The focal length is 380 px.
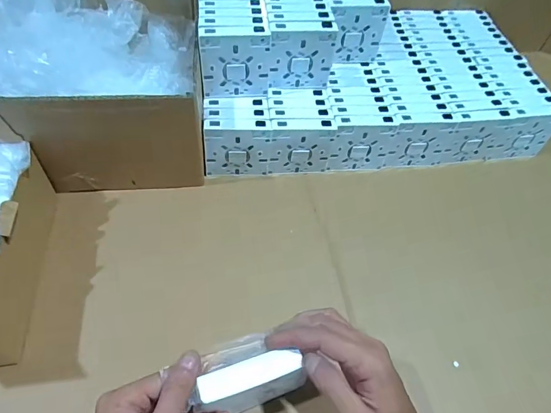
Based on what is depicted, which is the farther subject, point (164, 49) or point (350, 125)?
point (164, 49)

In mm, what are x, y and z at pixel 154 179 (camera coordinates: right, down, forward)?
(-163, -36, 506)

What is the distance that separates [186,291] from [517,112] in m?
0.512

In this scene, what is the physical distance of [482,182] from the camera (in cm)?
59.6

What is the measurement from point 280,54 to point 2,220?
0.363 metres

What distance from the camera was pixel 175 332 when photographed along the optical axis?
16.73 inches

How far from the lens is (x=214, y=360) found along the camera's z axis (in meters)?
0.308

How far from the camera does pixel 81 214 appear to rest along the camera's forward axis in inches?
18.62

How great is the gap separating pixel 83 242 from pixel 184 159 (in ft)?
0.515

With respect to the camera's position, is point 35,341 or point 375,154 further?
point 375,154

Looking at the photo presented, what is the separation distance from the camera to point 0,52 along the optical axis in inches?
17.02

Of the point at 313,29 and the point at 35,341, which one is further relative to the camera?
the point at 313,29

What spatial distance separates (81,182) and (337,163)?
0.348m

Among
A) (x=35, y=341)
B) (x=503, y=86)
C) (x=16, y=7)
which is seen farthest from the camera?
(x=503, y=86)

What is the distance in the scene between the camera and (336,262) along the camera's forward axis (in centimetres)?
47.6

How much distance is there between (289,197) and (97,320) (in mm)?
273

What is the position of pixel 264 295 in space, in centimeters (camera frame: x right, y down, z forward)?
(-1.3, 10.9, 46.4)

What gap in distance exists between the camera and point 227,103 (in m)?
0.508

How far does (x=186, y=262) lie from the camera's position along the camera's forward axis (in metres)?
0.464

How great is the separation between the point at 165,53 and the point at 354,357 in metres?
0.505

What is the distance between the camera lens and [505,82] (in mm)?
587

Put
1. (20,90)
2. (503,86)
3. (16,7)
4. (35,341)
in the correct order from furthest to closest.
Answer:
(503,86) > (16,7) > (20,90) > (35,341)

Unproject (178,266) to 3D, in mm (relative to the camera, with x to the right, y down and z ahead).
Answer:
(-118, 73, 460)
